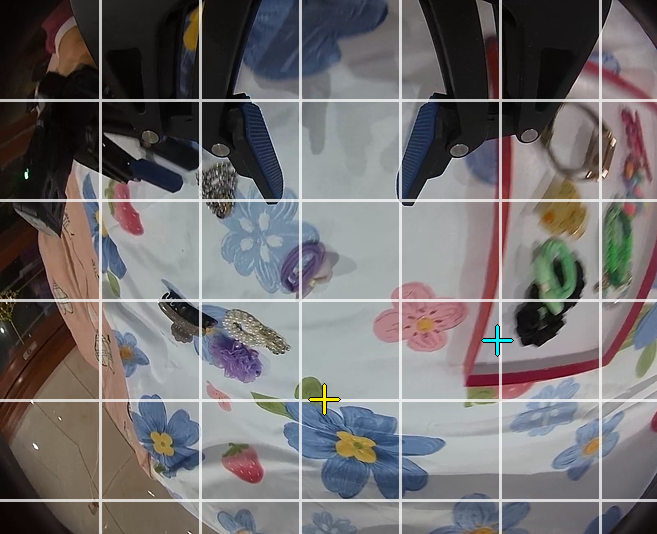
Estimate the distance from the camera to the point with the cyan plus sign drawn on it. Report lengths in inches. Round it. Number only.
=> 8
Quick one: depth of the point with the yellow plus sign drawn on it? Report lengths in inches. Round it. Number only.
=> 12
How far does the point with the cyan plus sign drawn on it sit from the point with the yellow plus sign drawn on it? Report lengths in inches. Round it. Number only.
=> 9
